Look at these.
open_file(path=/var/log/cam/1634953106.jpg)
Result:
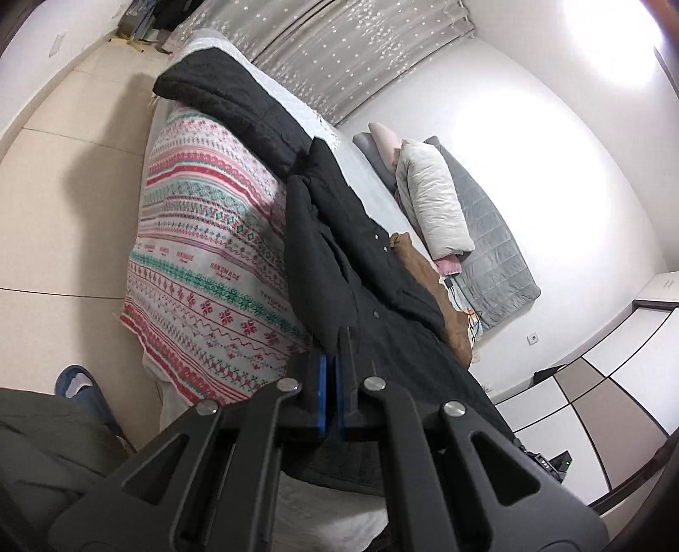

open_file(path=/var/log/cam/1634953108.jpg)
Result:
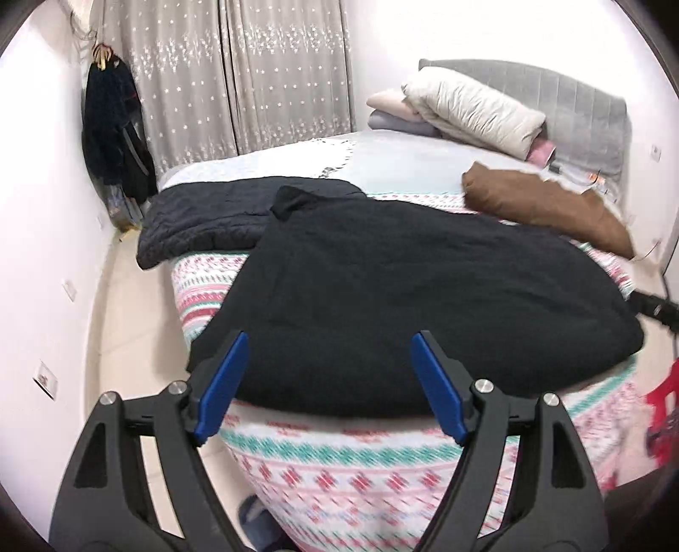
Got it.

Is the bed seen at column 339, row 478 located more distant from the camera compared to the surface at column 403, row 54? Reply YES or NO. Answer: NO
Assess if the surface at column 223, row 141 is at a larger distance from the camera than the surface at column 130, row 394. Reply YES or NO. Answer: YES
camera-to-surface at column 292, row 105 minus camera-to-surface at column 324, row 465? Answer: by 6.6 ft
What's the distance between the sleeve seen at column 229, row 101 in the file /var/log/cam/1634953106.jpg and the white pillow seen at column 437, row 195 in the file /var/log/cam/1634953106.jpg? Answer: Close to 5.0 ft.
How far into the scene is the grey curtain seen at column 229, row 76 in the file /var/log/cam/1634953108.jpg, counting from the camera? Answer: I'd estimate 5.7 ft.
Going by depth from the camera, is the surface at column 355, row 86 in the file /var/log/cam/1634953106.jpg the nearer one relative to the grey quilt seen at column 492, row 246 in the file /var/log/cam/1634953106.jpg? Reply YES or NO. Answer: NO
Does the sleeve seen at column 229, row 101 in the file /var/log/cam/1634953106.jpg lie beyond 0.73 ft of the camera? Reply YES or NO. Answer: YES
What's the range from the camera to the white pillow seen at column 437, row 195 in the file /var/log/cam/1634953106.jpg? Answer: 5.3 ft.
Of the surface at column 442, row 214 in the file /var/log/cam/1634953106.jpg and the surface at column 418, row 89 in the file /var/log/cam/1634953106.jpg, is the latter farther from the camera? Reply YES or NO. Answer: YES
